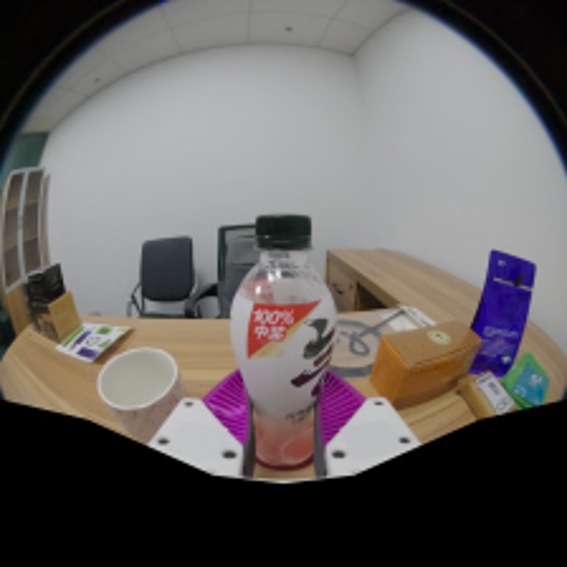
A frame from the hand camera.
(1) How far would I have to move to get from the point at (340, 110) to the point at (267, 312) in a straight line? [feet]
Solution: 5.9 feet
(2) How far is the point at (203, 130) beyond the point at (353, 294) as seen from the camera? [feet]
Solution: 1.1 feet
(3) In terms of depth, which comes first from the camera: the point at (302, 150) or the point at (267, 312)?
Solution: the point at (267, 312)
